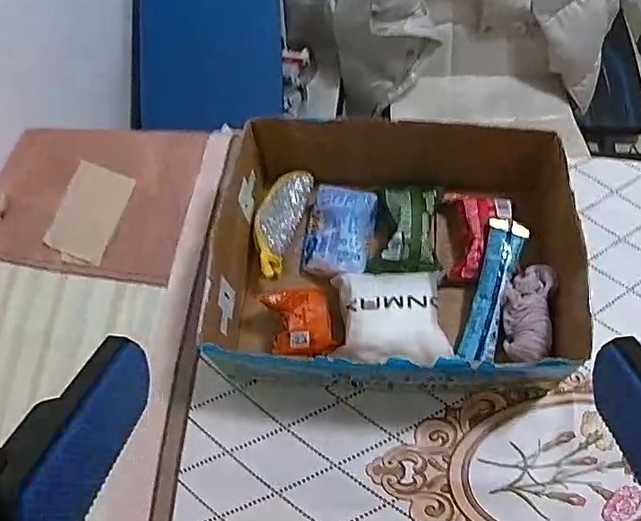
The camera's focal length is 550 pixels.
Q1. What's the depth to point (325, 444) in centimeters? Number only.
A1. 51.3

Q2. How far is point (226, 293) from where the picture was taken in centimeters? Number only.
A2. 52.7

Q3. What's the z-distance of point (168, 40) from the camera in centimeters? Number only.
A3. 98.6

